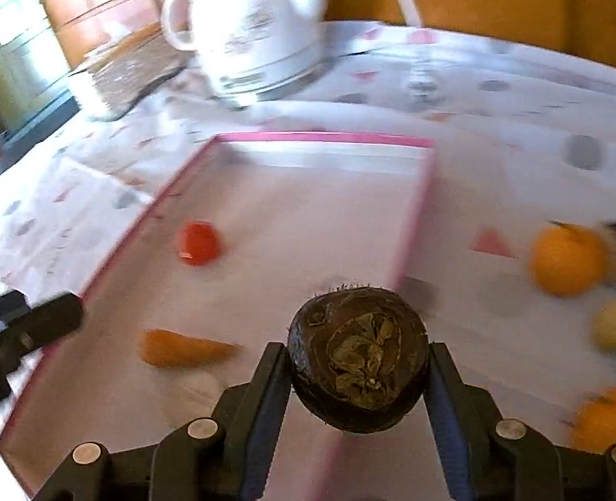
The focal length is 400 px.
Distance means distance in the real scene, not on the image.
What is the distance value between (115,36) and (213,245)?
1.703 ft

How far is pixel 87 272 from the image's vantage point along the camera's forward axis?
30.0 centimetres

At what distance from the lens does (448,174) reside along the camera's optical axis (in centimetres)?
26.4

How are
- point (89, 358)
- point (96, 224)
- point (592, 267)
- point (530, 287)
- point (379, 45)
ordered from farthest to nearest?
point (379, 45), point (96, 224), point (89, 358), point (530, 287), point (592, 267)

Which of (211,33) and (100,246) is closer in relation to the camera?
(100,246)

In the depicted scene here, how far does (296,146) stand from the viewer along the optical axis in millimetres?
299

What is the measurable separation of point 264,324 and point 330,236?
70mm

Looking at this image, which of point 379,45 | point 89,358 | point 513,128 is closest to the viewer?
point 89,358

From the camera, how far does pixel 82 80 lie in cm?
51.9

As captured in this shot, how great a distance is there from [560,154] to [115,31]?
2.145 ft

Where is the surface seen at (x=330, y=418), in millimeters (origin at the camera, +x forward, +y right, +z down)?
(102, 5, 45)

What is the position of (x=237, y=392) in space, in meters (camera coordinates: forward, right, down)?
(0.097, -0.019, 0.036)

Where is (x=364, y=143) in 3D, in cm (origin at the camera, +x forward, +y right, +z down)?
(27.2, 3.9, -7.5)

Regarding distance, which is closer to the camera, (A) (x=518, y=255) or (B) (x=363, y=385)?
(B) (x=363, y=385)

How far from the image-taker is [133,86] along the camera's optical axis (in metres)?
0.555

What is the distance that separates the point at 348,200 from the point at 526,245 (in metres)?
0.120

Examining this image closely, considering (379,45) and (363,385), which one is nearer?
(363,385)

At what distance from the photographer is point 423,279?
0.214 metres

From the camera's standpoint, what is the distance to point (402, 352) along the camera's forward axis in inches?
4.03

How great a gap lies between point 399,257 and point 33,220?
0.447 m

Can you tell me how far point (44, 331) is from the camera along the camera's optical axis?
0.469ft

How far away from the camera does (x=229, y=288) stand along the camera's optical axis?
24.2cm
